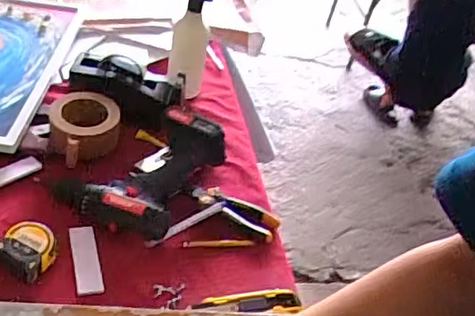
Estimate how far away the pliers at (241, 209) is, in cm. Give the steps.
Edge pixels: (193, 188), (273, 236)
Real span parallel to the image plane ≈ 14.1 cm
Span in pixels = √((273 - 193)² + (236 - 188)²) = 93 px
Focal length ≈ 540 px
Distance = focal length · real span / span in pixels = 540 · 14.1 / 93 = 81.9 cm
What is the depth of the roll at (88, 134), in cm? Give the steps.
Edge pixels: (73, 92), (73, 168)
Real span parallel to the image plane ≈ 12.2 cm
Span in pixels = 168 - 92 = 76 px
Distance = focal length · real span / span in pixels = 540 · 12.2 / 76 = 86.7 cm
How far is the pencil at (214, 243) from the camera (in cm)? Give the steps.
Edge pixels: (182, 245), (253, 242)
Real span parallel to the image plane ≈ 10.2 cm
Span in pixels = √((253 - 182)² + (245 - 242)²) = 71 px
Distance = focal length · real span / span in pixels = 540 · 10.2 / 71 = 77.6 cm
